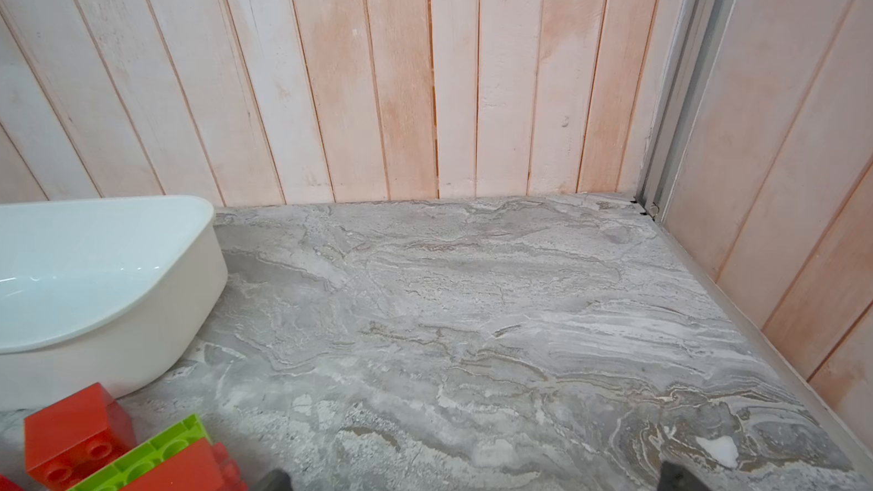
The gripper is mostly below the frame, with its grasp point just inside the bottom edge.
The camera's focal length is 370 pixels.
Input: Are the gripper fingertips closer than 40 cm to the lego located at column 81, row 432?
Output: yes
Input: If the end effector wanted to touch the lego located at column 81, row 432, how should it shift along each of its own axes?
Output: 20.1 cm to the left, 6.7 cm down, 7.9 cm forward
